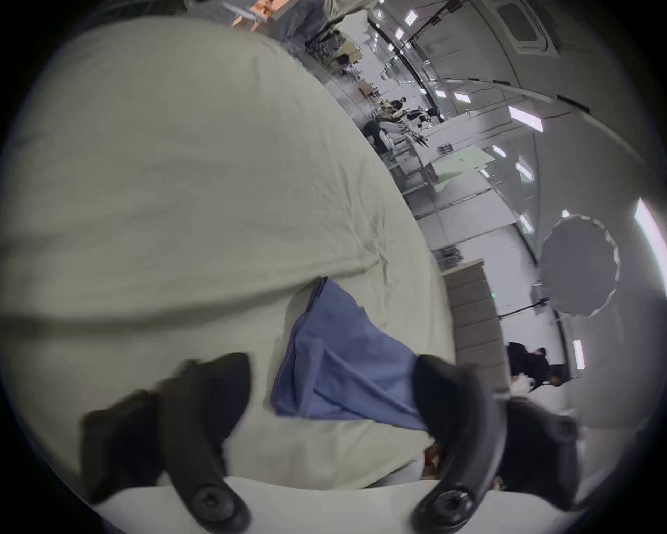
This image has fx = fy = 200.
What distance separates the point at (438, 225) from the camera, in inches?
124.8 in
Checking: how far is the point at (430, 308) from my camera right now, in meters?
0.711 m
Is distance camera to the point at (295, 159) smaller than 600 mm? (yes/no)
yes
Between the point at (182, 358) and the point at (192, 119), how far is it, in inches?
8.7 in
